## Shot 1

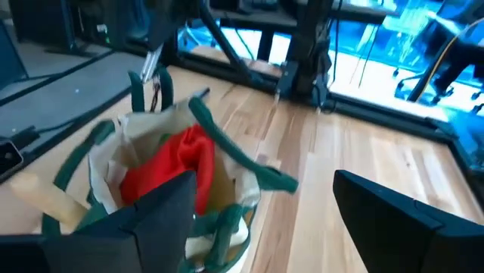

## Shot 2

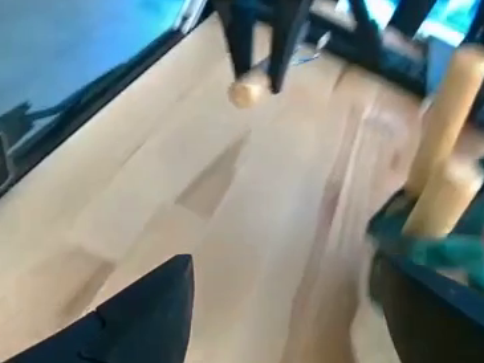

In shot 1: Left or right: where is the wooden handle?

left

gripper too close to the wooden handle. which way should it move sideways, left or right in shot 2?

left

